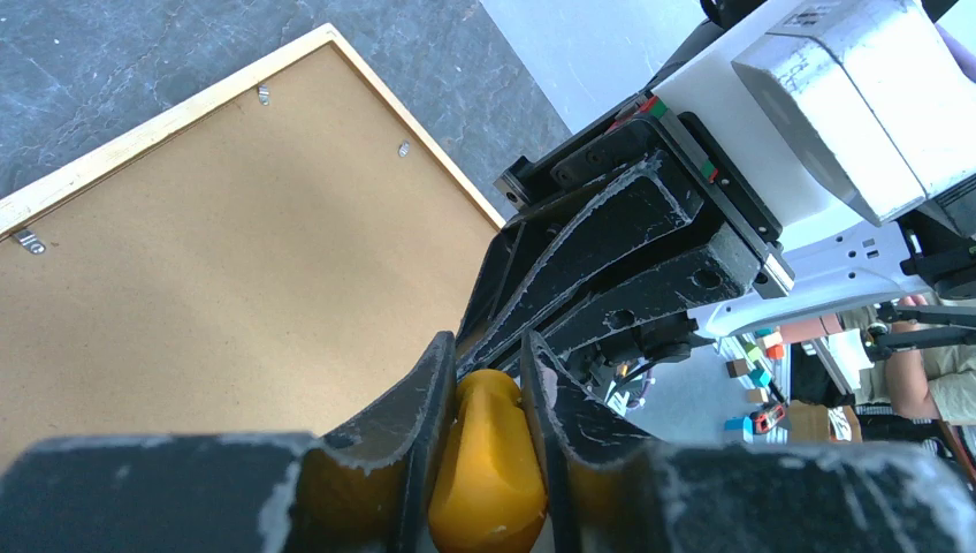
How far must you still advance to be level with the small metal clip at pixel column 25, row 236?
It's 12 centimetres.
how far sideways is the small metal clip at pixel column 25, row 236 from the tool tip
Estimate: 27 centimetres to the left.
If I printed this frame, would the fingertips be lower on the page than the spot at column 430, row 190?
Yes.
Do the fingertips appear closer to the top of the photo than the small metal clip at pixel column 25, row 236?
No.
